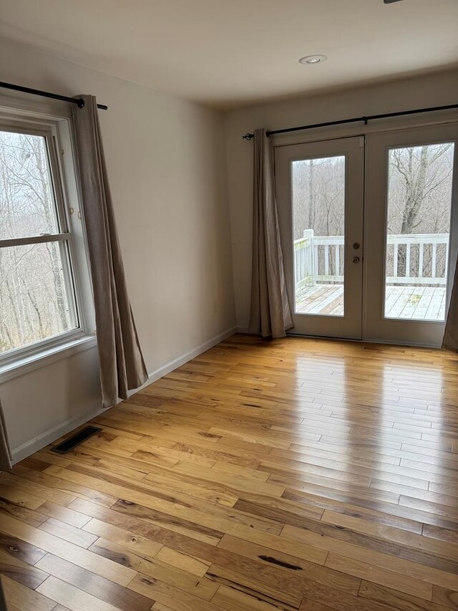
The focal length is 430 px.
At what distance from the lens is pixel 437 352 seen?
13.5 feet

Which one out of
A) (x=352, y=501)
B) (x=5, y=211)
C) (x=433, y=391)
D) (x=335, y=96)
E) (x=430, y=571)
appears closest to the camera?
(x=430, y=571)

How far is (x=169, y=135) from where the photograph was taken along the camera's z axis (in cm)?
389

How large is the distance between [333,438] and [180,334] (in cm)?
196

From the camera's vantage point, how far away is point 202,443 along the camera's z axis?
2.78m

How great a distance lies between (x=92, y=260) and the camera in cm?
298

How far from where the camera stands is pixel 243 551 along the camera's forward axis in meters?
1.87

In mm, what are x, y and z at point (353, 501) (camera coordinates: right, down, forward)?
(621, 975, 2129)

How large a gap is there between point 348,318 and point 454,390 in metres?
1.49

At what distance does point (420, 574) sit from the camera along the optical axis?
1690mm

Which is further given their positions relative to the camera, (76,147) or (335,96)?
(335,96)

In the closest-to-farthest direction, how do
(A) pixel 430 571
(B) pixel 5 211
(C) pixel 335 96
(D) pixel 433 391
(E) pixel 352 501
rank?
(A) pixel 430 571 < (E) pixel 352 501 < (B) pixel 5 211 < (D) pixel 433 391 < (C) pixel 335 96

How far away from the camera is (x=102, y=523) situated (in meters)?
2.10

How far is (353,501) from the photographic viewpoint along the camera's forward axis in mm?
2135

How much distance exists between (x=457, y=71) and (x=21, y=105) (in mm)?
3482

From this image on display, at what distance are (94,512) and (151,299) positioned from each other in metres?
1.94

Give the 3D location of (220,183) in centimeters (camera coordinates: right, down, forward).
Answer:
(-9, -135, 475)

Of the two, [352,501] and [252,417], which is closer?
[352,501]

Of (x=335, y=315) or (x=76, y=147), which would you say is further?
(x=335, y=315)

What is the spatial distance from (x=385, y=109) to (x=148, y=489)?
3.80 meters

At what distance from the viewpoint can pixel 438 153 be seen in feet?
12.9

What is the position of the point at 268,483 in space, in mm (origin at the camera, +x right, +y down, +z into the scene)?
(211, 962, 2320)

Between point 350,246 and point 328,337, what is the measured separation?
1038 mm
